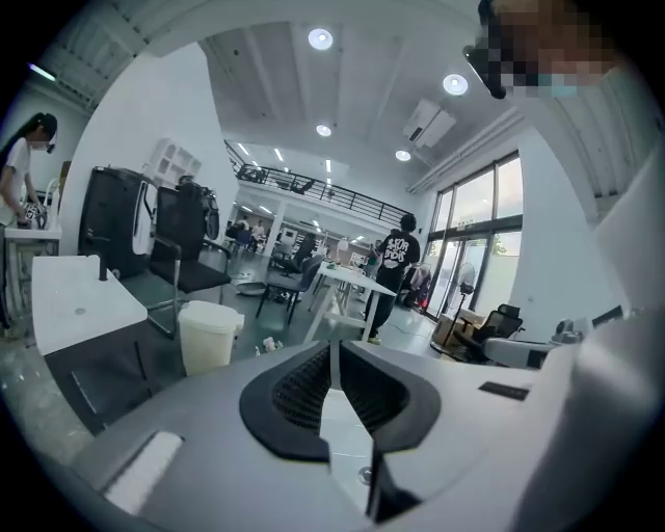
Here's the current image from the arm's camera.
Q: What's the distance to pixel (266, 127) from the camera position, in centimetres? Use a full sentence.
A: Pixel (266, 127) is at a depth of 455.1 centimetres.
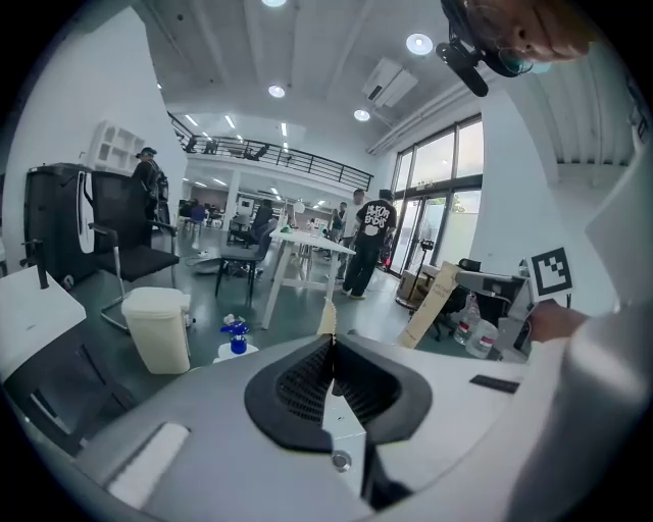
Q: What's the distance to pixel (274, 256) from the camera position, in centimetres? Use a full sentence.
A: Pixel (274, 256) is at a depth of 323.3 centimetres.
